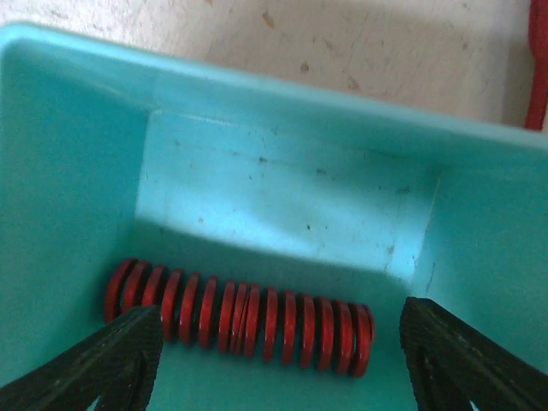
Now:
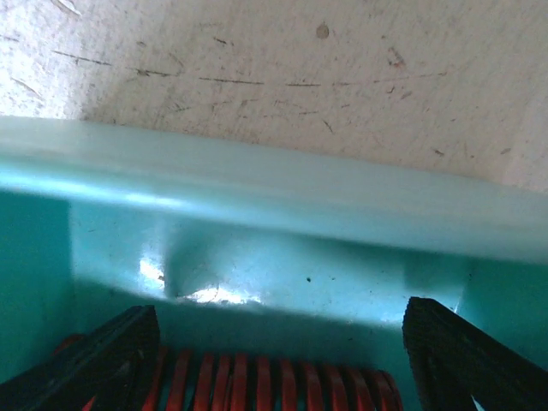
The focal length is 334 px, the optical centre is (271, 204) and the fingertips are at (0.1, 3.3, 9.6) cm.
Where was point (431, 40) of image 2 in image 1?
[375, 72]
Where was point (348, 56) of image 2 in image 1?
[321, 82]
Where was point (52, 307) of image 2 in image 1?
[122, 236]
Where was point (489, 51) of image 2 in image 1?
[413, 78]
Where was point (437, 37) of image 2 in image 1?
[378, 70]
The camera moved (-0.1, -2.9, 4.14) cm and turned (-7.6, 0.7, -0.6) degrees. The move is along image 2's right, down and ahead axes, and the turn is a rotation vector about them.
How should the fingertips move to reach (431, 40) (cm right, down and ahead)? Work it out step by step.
In image 1: (375, 72)
Lens distortion: small
With the camera's turn undone = (375, 72) rotated by (7.6, -0.7, 0.6) degrees = (379, 19)
Disparity in x = 379 - 431 = -52 px
Pixels from centre = 379 - 271 = 108 px
Depth = (focal length * move right - pixels from centre * move ahead) / disparity = (334 * (-0.1) - 108 * 4.14) / (-52) = (-33.4 - 447.12) / (-52) = -480.52 / (-52) = 9.2 cm
Right of the camera = (x - centre x) * depth / focal length = (431 - 271) * 9.2 / 334 = 4.4 cm
Down from the camera = (y - centre y) * depth / focal length = (40 - 204) * 9.2 / 334 = -4.5 cm
From the fingertips = (right, down, depth) - fingertips = (4.4, -4.5, 9.2) - (0.1, 3.3, 9.6) = (4.3, -7.8, -0.4) cm
Is that point where the fingertips would close? no
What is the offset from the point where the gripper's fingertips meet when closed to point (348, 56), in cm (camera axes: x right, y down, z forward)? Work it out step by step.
In image 1: (321, 82)
Lens distortion: small
With the camera's turn undone = (321, 82) rotated by (7.6, -0.7, 0.6) degrees = (321, 30)
Disparity in x = 321 - 348 = -27 px
Pixels from centre = 321 - 271 = 50 px
Depth = (focal length * move right - pixels from centre * move ahead) / disparity = (334 * (-0.1) - 50 * 4.14) / (-27) = (-33.4 - 207) / (-27) = -240.4 / (-27) = 8.9 cm
Right of the camera = (x - centre x) * depth / focal length = (348 - 271) * 8.9 / 334 = 2.1 cm
Down from the camera = (y - centre y) * depth / focal length = (56 - 204) * 8.9 / 334 = -3.9 cm
From the fingertips = (right, down, depth) - fingertips = (2.1, -3.9, 8.9) - (0.1, 3.3, 9.6) = (2.0, -7.2, -0.7) cm
Is that point where the fingertips would close? no
